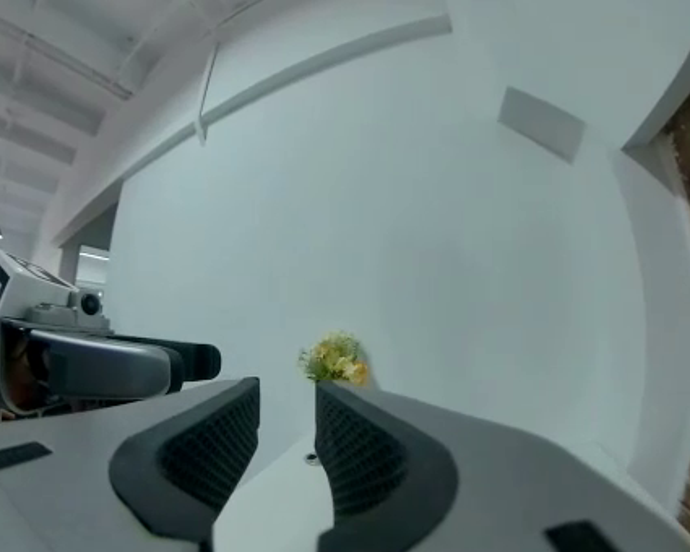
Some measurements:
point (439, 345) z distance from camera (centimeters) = 60
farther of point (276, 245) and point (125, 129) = point (125, 129)
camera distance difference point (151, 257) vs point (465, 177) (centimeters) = 39
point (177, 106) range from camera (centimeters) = 110
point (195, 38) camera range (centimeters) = 125
